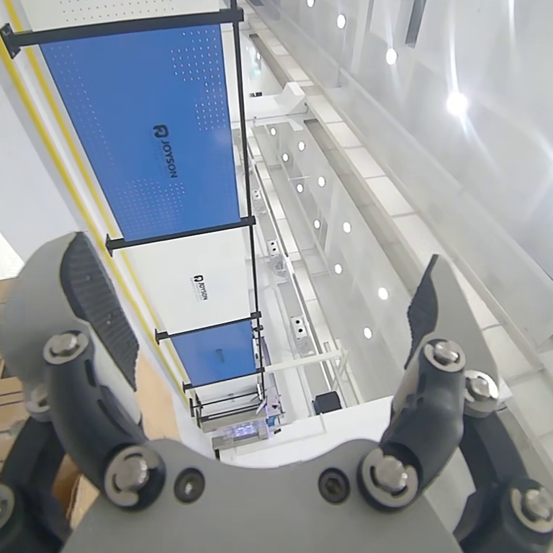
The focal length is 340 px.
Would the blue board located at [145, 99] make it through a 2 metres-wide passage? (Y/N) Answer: Y.
